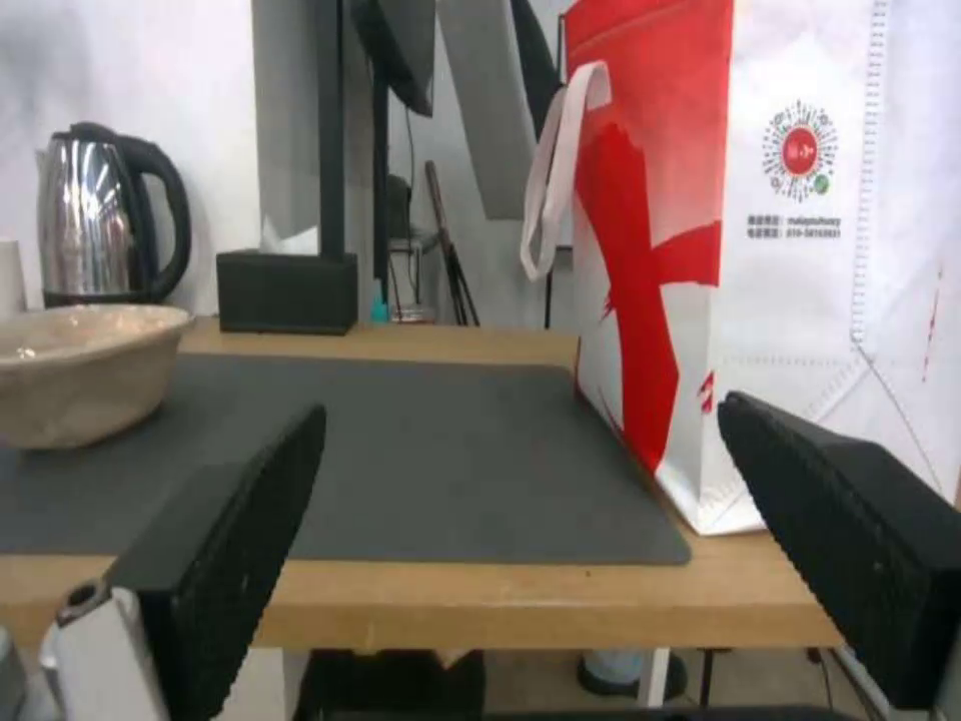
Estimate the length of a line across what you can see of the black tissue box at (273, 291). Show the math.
True span ≈ 21.4 cm
Edge pixels: (218, 290), (356, 295)
Apparent span = sqrt((356 - 218)^2 + (295 - 290)^2) = 138 px
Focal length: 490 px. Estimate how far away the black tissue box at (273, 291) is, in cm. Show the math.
Depth = focal length * true span / apparent span = 490 * 21.4 / 138 = 76.0 cm
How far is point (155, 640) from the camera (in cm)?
6.6
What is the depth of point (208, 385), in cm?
55.7
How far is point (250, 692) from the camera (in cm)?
103.8
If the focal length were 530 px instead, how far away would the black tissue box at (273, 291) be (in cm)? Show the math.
Depth = focal length * true span / apparent span = 530 * 21.4 / 138 = 82.2 cm
